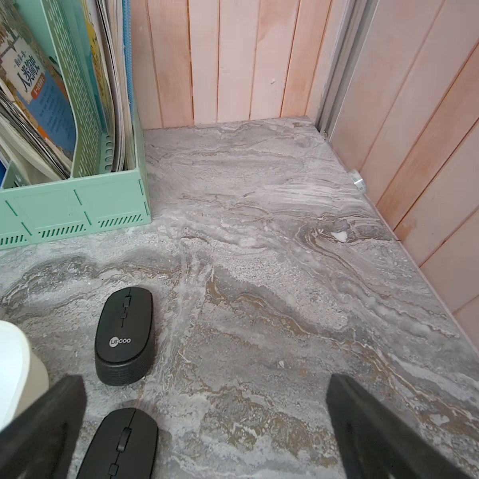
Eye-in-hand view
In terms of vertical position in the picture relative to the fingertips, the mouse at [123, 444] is further down.
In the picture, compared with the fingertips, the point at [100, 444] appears lower.
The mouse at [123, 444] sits 185 millimeters from the gripper's fingertips.
